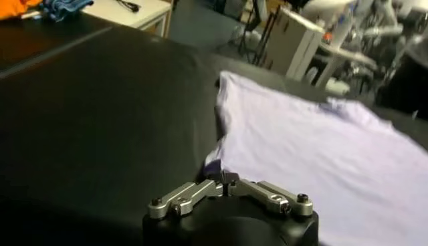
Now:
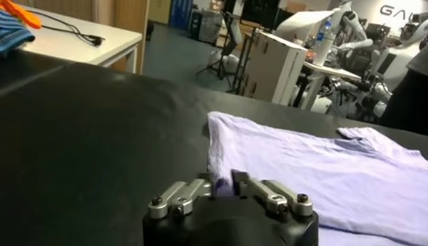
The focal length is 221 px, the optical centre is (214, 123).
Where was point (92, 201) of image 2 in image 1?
[143, 109]
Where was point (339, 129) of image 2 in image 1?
[328, 97]
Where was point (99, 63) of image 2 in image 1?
[137, 27]
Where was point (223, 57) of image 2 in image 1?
[246, 33]
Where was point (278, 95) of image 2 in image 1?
[292, 72]
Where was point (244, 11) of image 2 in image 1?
out of view
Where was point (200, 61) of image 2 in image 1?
[222, 35]
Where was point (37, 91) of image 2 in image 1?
[99, 43]
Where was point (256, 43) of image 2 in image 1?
[278, 22]
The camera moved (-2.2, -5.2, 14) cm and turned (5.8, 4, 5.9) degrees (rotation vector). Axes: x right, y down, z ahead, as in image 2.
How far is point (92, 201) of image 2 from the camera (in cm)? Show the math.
In image 1: (143, 109)
Lens distortion: small
With the camera's turn undone = (143, 109) rotated by (-5.8, -4, -5.9) degrees = (126, 140)
Shift in y = 140 - 201 = -61 px
Pixels from centre = 140 - 123 = 17 px
Depth = (focal length * move down - pixels from centre * move ahead) / shift = (221 * (-5.2) - 17 * 14) / (-61) = (-1149.2 - 238) / (-61) = -1387.2 / (-61) = 22.7 cm
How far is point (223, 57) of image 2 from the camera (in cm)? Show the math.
In image 1: (246, 33)
Lens distortion: small
With the camera's turn undone = (246, 33) rotated by (-5.8, -4, -5.9) degrees = (222, 57)
Shift in x = 222 - 223 = -1 px, too small to triangulate
Depth ~ 358.9 cm
